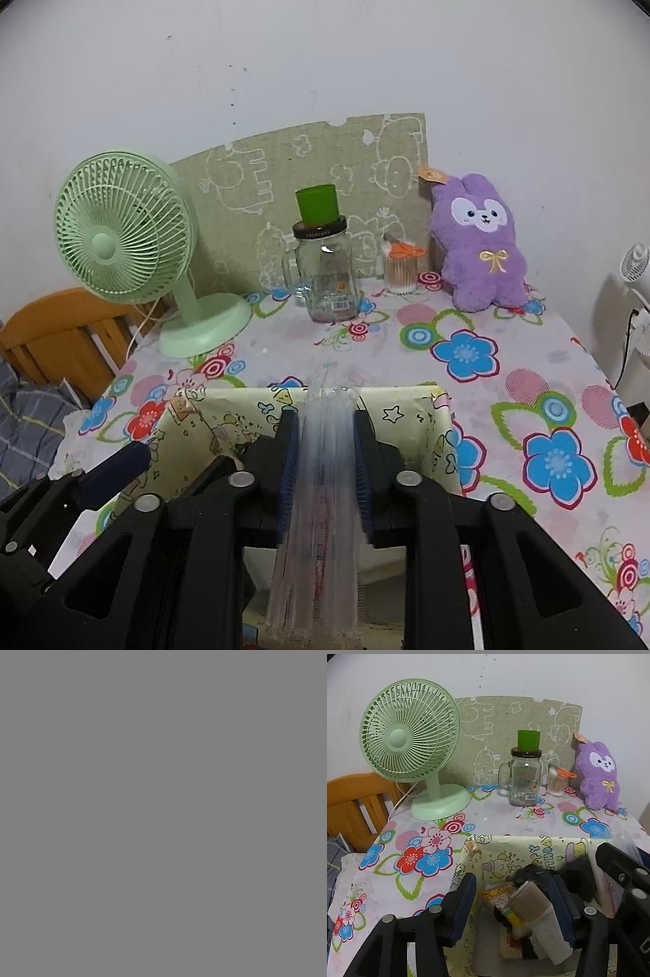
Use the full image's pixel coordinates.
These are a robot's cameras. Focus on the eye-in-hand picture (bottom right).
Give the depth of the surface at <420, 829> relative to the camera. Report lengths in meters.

Roughly 0.369 m

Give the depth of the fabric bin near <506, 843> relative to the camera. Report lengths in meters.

Roughly 0.179 m

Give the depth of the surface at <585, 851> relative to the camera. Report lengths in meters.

Roughly 0.171 m

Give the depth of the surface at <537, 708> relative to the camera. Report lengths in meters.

Roughly 0.402 m

